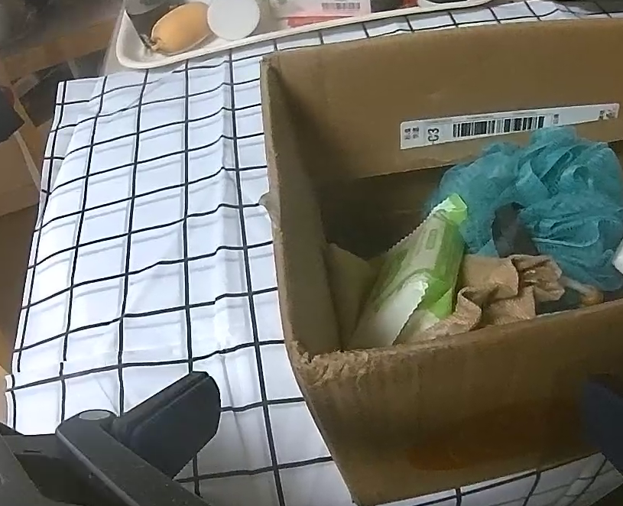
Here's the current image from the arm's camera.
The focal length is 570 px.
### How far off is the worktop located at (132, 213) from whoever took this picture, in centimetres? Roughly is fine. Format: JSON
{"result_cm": 44}

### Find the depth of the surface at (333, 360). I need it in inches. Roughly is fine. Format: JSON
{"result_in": 6}

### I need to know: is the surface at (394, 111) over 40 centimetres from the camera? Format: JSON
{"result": false}

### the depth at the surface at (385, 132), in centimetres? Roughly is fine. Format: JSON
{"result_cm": 29}

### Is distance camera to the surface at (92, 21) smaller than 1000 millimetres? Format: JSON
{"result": true}

